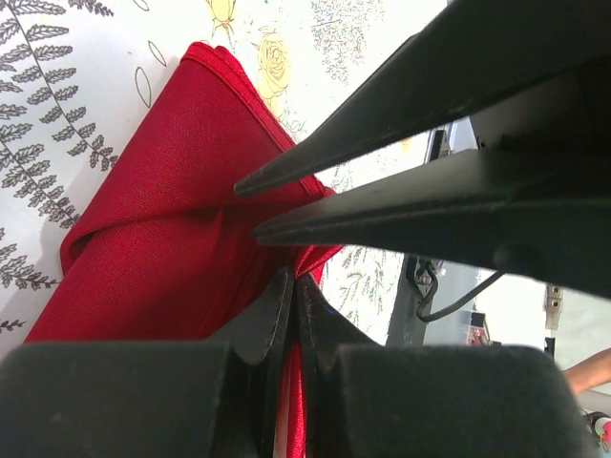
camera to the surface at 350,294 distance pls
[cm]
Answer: 27 centimeters.
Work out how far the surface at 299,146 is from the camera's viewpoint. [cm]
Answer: 9 centimeters.
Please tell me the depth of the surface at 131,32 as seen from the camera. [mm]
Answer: 117 millimeters.
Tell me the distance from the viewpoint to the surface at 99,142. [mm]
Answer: 111 millimeters.
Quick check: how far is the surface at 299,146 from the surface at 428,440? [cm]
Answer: 8 centimeters.
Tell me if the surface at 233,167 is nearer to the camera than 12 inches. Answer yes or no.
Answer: Yes.
